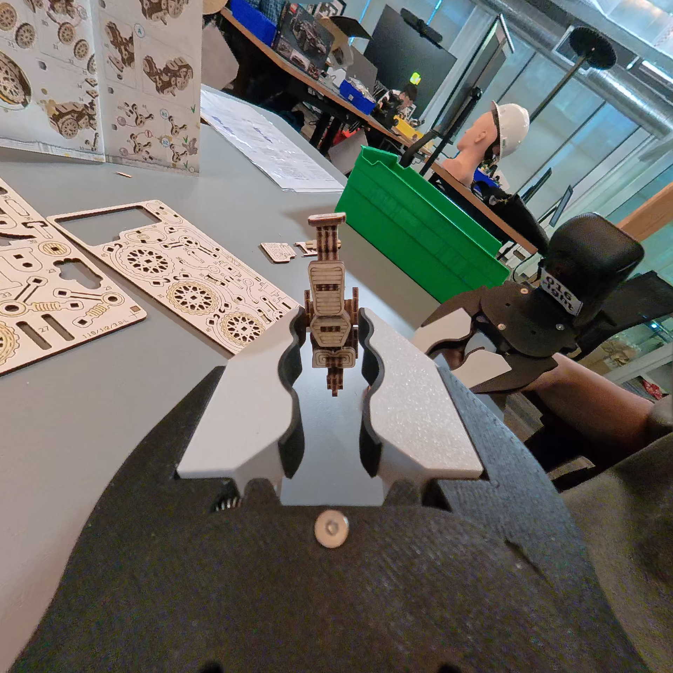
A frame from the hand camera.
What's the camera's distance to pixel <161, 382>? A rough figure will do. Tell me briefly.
That's 16 cm.
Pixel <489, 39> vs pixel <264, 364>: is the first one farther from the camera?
Yes.
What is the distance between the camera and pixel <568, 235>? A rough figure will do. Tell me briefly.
About 17 cm.
